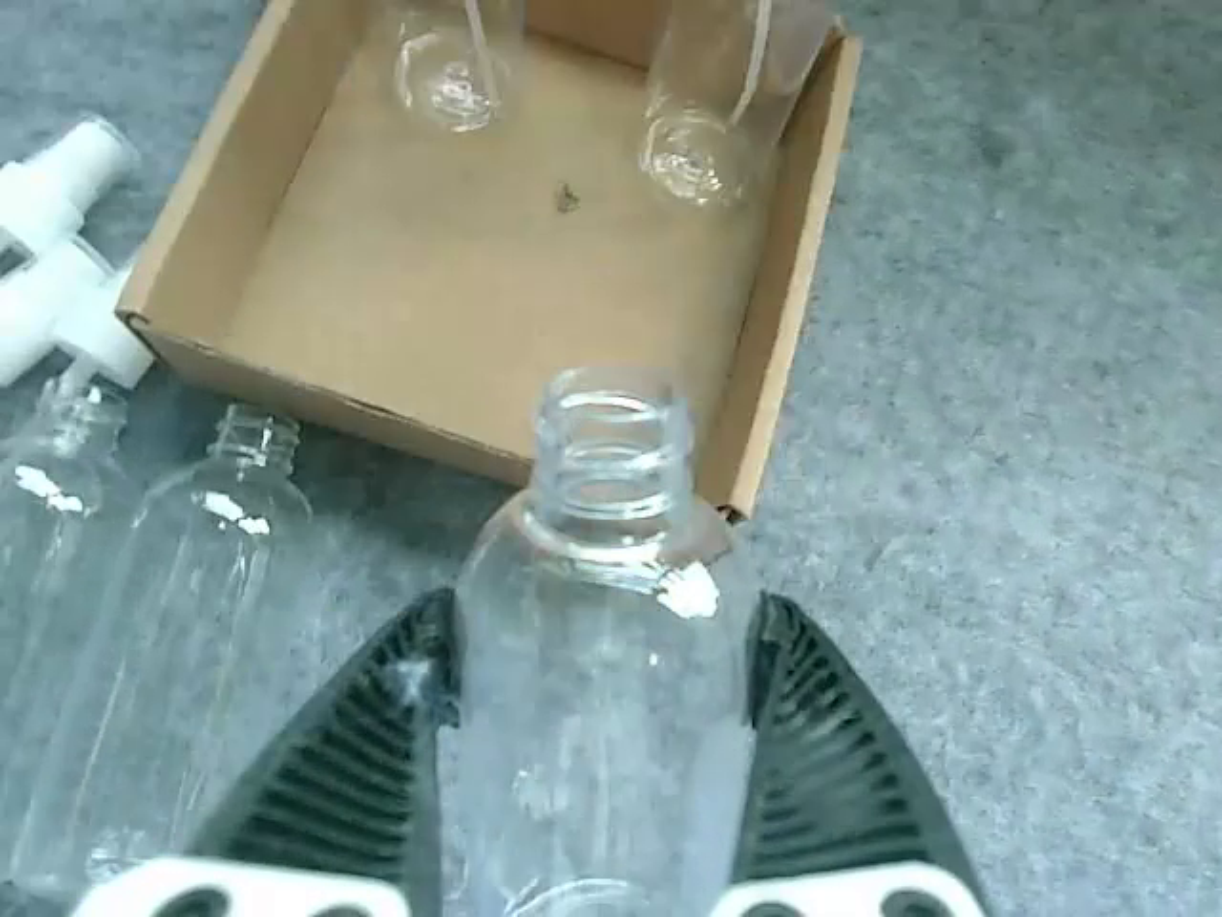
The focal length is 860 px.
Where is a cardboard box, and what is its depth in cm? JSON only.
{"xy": [371, 276], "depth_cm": 24.8}
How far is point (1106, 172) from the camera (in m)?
0.304
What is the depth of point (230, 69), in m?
0.261
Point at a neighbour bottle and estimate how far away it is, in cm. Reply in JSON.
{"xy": [65, 495], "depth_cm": 22.0}
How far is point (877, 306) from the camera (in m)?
0.273
